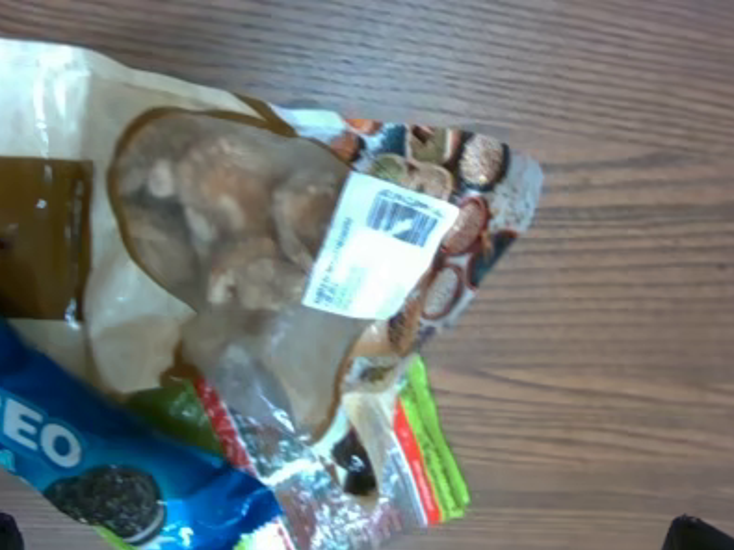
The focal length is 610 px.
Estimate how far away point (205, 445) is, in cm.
25.2
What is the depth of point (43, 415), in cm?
22.5
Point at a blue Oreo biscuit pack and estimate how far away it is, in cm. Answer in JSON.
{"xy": [121, 476], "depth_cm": 22.8}
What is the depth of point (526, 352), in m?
0.32
